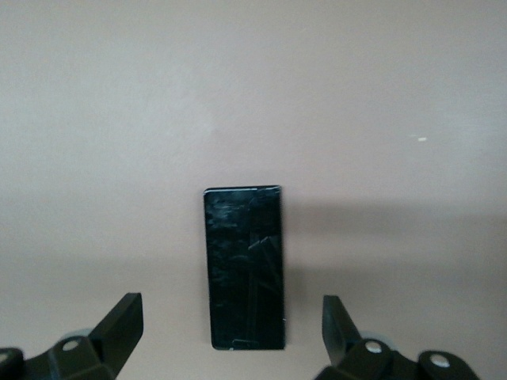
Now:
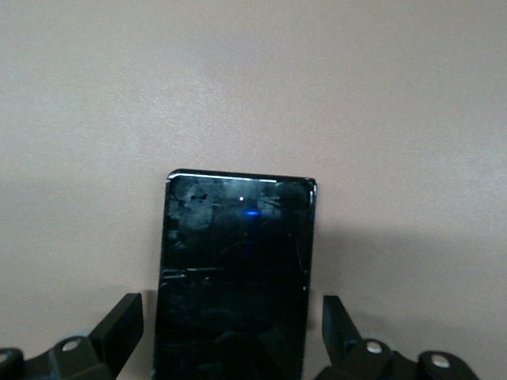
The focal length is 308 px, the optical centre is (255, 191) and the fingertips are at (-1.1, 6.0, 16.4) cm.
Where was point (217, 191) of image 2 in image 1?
[230, 197]
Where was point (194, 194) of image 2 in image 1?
[218, 200]
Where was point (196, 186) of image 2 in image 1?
[219, 196]
